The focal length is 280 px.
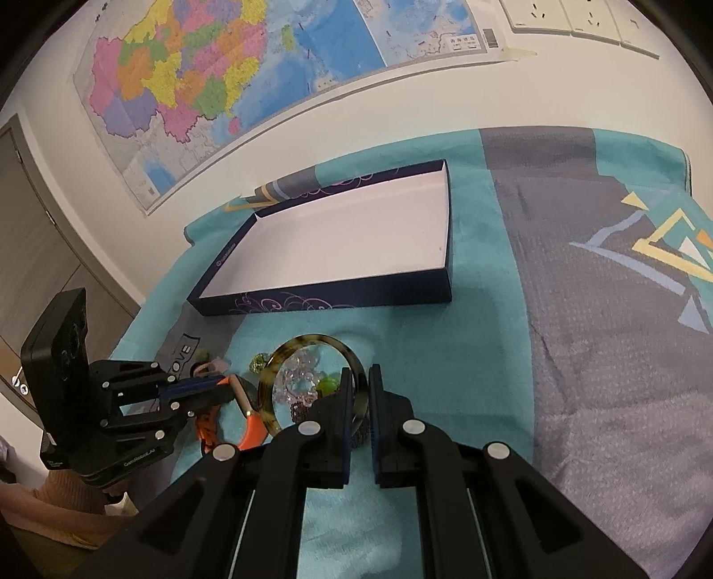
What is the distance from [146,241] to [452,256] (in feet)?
3.286

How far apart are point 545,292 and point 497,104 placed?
0.275 m

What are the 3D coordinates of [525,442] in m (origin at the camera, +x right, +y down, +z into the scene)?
(0.082, 0.066, 0.103)

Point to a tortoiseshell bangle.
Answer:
(285, 352)

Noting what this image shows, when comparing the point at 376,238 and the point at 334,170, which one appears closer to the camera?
the point at 376,238

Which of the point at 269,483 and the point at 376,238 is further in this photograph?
the point at 376,238

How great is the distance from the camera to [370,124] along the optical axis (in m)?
0.327

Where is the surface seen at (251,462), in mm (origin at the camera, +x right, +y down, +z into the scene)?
(-30, 44, 65)

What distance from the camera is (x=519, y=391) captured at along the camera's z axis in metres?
0.122

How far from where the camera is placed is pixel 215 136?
38.7 cm

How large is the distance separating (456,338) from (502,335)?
30 mm

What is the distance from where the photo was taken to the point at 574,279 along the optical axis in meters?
0.146

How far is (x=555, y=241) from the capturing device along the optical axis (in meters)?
0.173

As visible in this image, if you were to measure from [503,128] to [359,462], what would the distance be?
394 mm

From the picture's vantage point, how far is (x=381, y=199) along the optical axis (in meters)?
0.311

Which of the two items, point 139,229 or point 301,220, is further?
point 139,229

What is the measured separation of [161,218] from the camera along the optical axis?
615 millimetres

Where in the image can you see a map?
(223, 80)

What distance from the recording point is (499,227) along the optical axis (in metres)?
0.208
